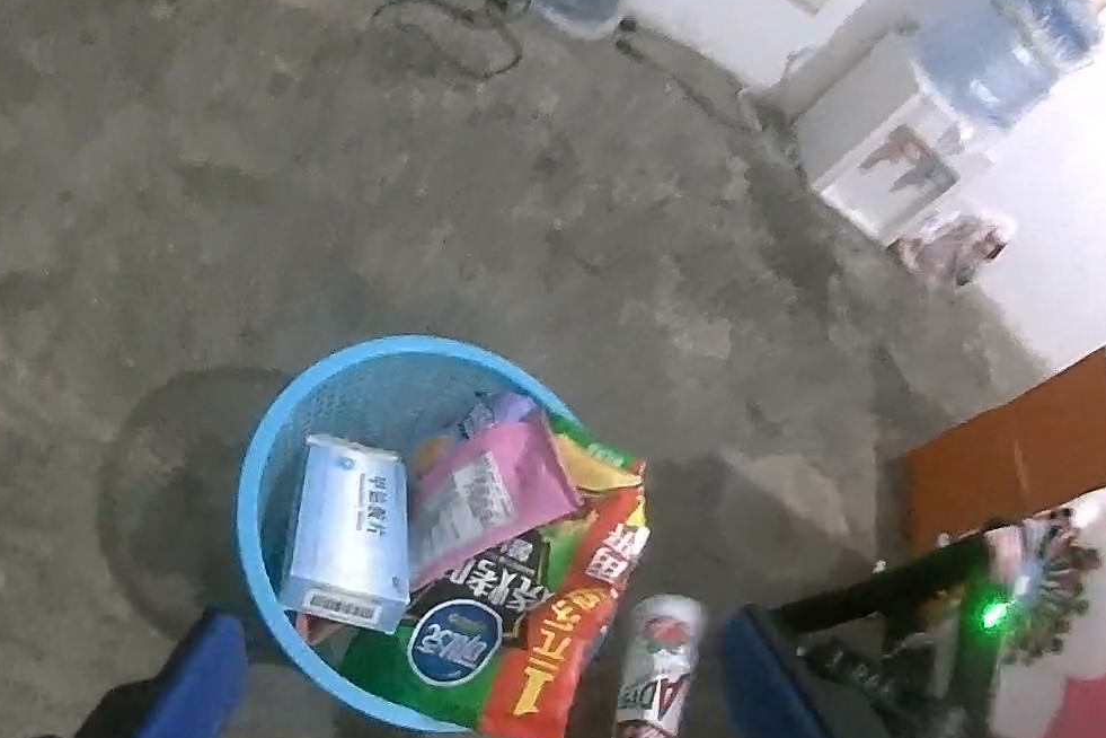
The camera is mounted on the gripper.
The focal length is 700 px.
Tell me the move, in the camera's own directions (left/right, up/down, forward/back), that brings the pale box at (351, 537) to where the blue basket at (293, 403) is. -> 3.6 centimeters left; 8.2 centimeters up; 0.0 centimeters back
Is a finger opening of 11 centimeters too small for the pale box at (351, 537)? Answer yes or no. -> No
